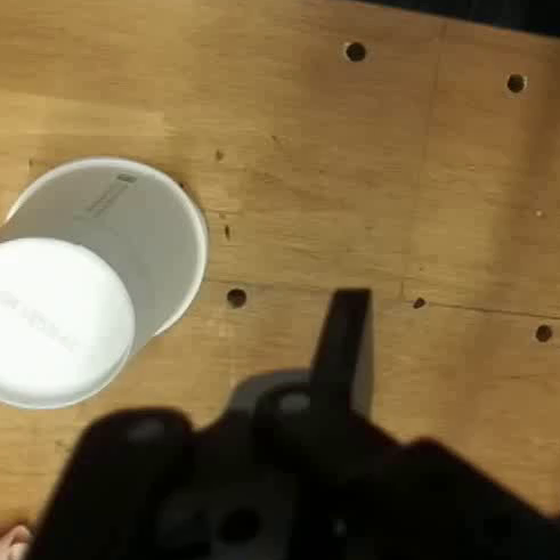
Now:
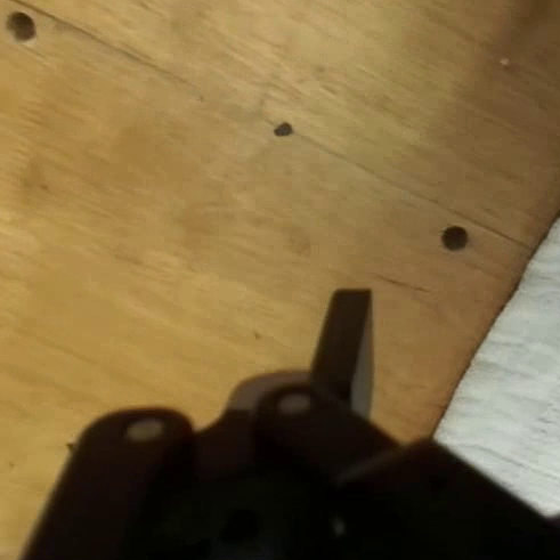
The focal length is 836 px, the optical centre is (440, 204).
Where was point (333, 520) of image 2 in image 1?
on the gripper
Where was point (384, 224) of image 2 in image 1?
[498, 339]
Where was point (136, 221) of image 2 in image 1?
hidden
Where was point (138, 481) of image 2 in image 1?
on the gripper
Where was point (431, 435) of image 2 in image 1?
out of view
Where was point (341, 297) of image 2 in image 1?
on the gripper
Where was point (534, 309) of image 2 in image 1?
out of view
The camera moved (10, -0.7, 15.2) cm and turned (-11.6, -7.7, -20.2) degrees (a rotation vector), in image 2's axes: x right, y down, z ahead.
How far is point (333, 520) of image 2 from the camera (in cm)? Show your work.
Match in image 1: it moves with the camera, so can't triangulate
Depth ≈ 9.7 cm
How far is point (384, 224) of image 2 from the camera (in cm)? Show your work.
Match in image 1: (498, 339)
Lens distortion: small
Without the rotation = (498, 339) rotated by (11.6, 7.7, 20.2) degrees = (588, 204)
Shift in x = 588 - 384 = 204 px
Pixels from centre = 588 - 440 = 148 px
Depth = (focal length × move right - pixels from centre × move ahead) / shift = (836 × 10 - 148 × 15.2) / 204 = (8360 - 2249.6) / 204 = 6110.4 / 204 = 30.0 cm
